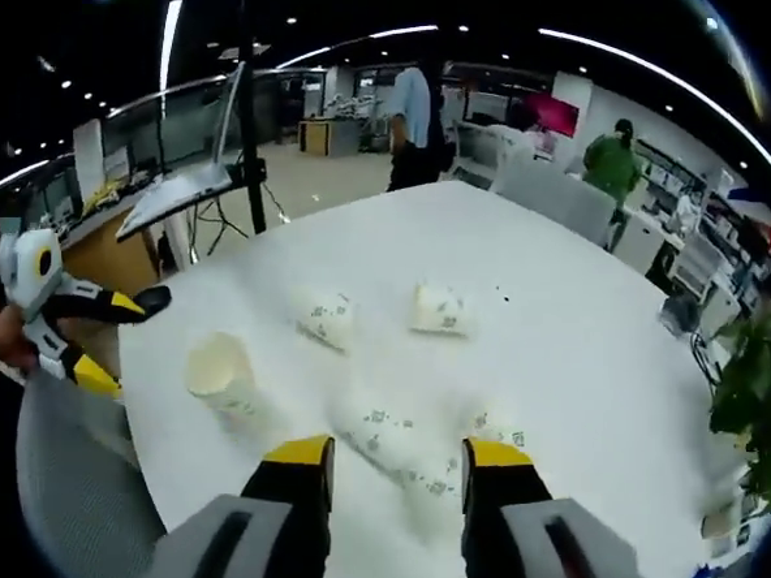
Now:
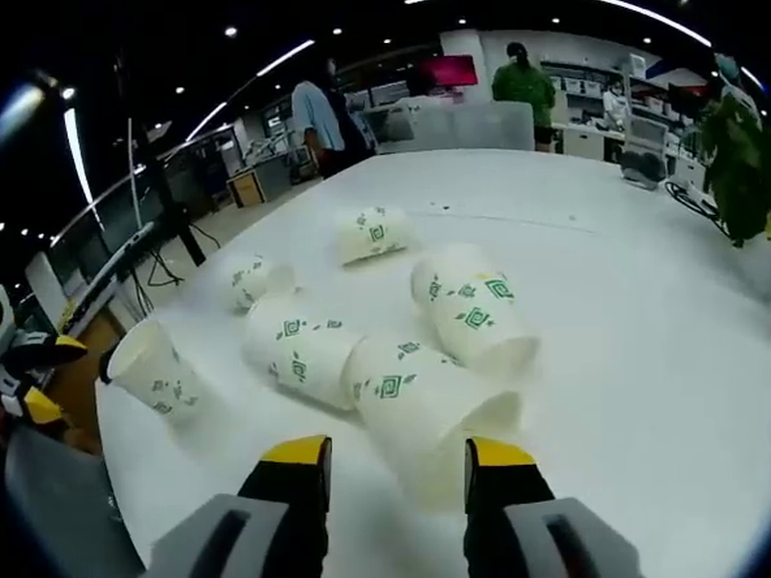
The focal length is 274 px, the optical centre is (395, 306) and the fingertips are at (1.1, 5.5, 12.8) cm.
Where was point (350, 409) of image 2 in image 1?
[395, 473]
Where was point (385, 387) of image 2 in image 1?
[434, 487]
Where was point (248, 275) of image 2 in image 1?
[329, 316]
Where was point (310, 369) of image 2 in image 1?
[382, 448]
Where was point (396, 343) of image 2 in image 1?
[446, 456]
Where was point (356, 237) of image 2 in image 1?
[430, 315]
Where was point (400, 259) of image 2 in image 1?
[457, 345]
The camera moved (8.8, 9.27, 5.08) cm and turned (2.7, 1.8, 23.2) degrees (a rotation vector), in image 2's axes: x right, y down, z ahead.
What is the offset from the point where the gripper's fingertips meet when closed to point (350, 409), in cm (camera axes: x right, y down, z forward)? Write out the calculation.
Same point in image 1: (395, 473)
Lens distortion: too large to triangulate
Depth by eye ≈ 18.3 cm
Right of the camera ≈ -3.1 cm
Down from the camera ≈ 7.3 cm
Offset = (right, down, depth) − fingertips = (-3.1, 7.3, 18.3) − (1.1, 5.5, 12.8) = (-4.2, 1.8, 5.5) cm
Between the fingers? no
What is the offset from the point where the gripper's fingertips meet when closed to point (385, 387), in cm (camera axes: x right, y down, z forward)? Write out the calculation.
Same point in image 1: (434, 487)
Lens distortion: too large to triangulate
Depth by eye ≈ 12.8 cm
Right of the camera = (x − centre x) × depth / focal length = (385 − 395) × 12.8 / 274 = -0.5 cm
Down from the camera = (y − centre y) × depth / focal length = (387 − 306) × 12.8 / 274 = 3.8 cm
Offset = (right, down, depth) − fingertips = (-0.5, 3.8, 12.8) − (1.1, 5.5, 12.8) = (-1.6, -1.7, 0.0) cm
Between the fingers? maybe
